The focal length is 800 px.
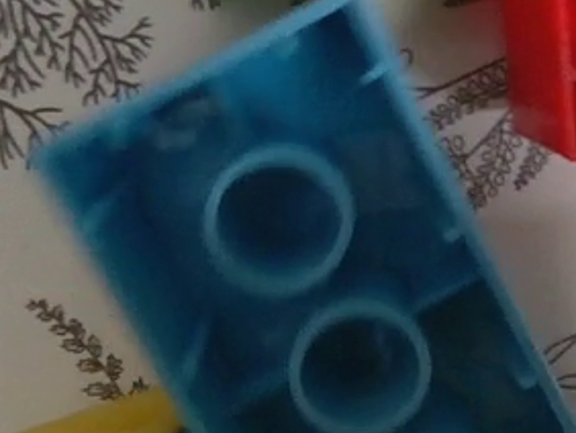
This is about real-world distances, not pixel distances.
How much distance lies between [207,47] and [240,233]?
1.23 inches

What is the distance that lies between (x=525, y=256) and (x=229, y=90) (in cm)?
4.7

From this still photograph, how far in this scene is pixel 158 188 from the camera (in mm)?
69

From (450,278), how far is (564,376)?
1.46 inches

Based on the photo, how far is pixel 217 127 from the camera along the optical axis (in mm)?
68

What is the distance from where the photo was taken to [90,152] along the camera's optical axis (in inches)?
2.59

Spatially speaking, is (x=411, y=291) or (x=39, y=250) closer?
(x=411, y=291)

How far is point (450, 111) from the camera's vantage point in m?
0.091

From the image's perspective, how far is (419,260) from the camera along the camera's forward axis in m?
0.071

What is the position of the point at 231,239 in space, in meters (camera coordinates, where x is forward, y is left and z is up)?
(0.066, 0.004, -0.002)

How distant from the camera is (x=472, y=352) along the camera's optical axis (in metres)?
0.074

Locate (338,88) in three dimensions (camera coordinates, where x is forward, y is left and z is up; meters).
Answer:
(0.068, -0.004, 0.011)

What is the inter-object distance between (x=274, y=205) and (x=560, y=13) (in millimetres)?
30

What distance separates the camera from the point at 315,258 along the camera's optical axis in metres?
0.066

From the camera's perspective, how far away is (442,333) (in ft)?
0.242

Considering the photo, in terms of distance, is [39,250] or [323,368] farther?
[39,250]

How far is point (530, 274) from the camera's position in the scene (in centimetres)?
9.6

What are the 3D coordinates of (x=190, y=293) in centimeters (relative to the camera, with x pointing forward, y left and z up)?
(7.3, 0.8, -0.7)
